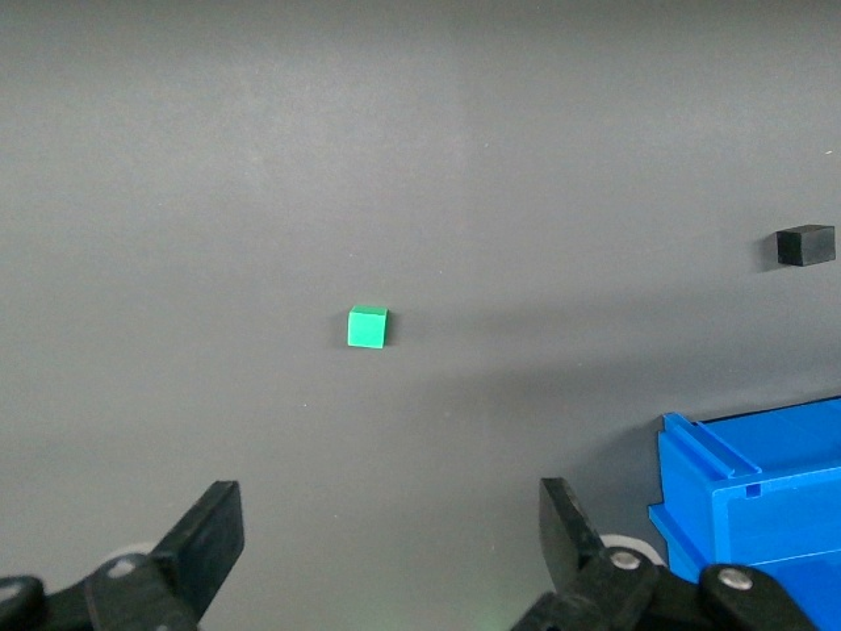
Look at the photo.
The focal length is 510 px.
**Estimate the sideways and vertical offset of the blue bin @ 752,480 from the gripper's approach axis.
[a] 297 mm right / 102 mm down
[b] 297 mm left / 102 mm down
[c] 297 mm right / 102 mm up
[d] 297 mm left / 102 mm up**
[a]

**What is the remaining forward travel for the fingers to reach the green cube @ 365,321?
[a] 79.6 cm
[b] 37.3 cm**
[b]

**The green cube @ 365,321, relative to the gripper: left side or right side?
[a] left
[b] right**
[a]

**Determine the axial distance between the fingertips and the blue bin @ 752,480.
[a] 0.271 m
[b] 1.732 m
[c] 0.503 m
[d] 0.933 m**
[a]

